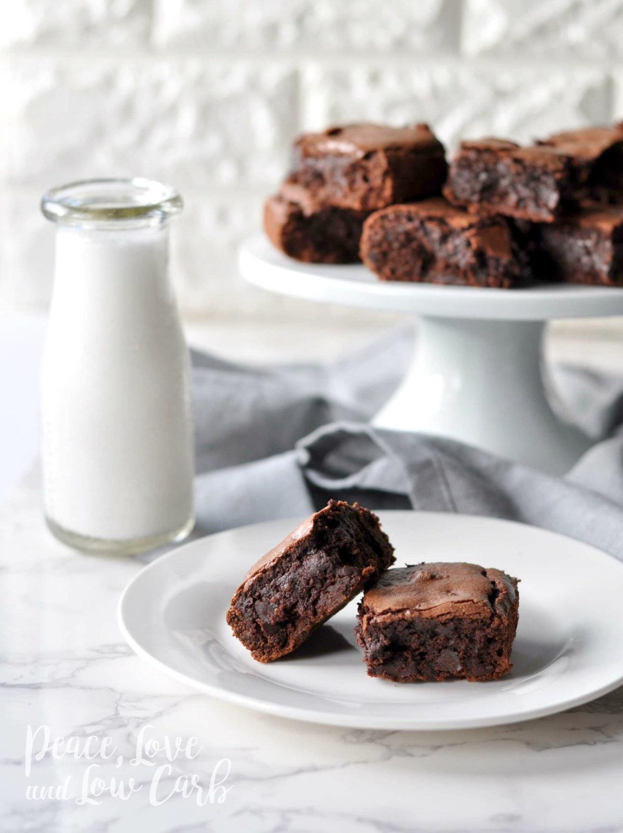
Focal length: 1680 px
Relative to the camera, the glass milk bottle sits at a depth of 625 mm.
The camera sees the brownie near (442, 245) at a depth of 689 mm.
The extra depth of pixel (312, 15) over pixel (4, 462) is 254 mm.
Pixel (25, 701) has a depth from the camera of 545 mm.
The distance from the camera to pixel (498, 282) is 682 mm.
In the real scene, the glass milk bottle near (115, 372) and the brownie near (442, 245) are separated by 151 mm, point to point.
Taking depth into account, pixel (25, 701) and pixel (4, 462) are 237 mm apart.
